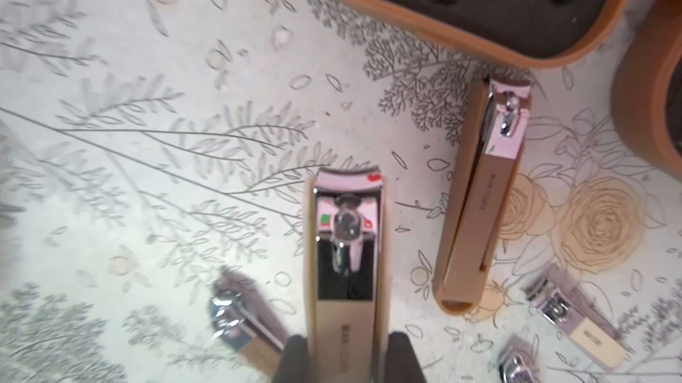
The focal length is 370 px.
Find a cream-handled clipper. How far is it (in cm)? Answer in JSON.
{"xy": [346, 219], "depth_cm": 8.3}
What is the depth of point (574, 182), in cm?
14.9
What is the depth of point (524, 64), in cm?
11.9
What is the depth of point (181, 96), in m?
0.133
